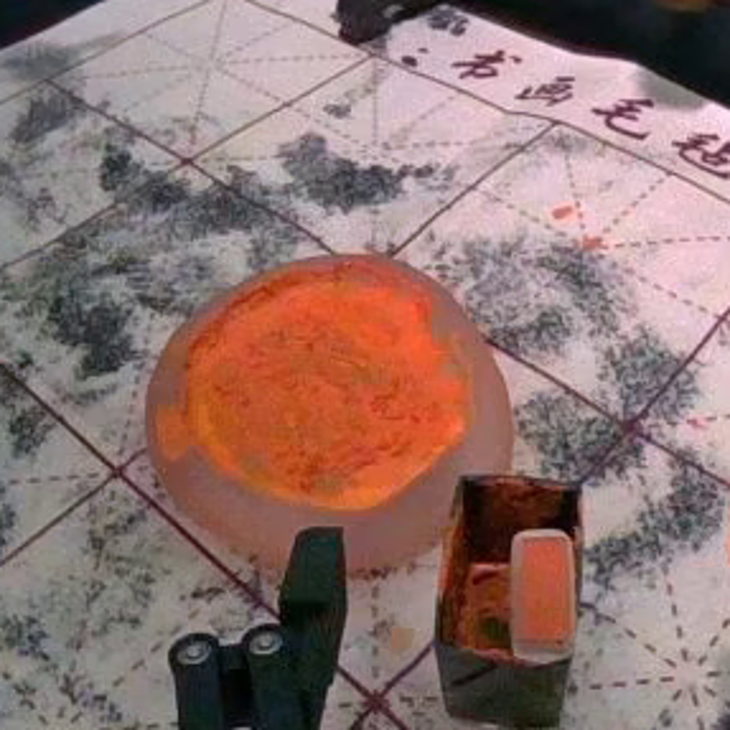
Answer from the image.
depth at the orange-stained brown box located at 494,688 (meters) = 0.189
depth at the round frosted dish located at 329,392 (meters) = 0.261
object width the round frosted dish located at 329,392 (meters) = 0.087
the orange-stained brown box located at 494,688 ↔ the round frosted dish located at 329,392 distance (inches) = 3.8
